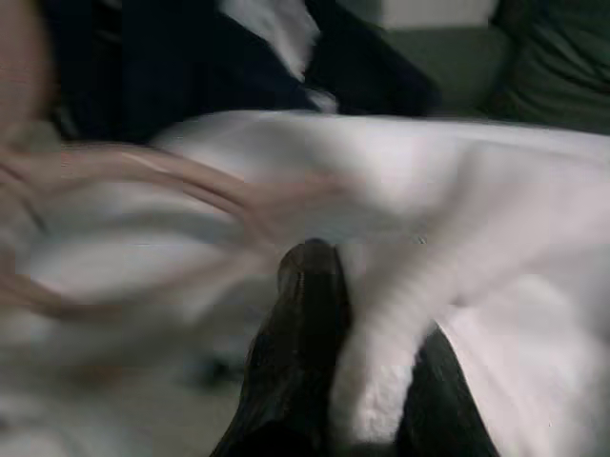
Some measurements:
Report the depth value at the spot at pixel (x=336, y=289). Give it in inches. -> The camera is 2.8 in from the spot at pixel (x=336, y=289).
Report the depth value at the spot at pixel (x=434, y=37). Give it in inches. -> The camera is 33.6 in from the spot at pixel (x=434, y=37).
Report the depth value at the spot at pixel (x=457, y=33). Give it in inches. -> The camera is 34.2 in from the spot at pixel (x=457, y=33).
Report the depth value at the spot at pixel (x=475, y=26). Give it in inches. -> The camera is 35.1 in from the spot at pixel (x=475, y=26).
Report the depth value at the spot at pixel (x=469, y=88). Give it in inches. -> The camera is 35.0 in from the spot at pixel (x=469, y=88).
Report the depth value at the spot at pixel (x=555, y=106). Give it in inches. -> The camera is 31.3 in from the spot at pixel (x=555, y=106).
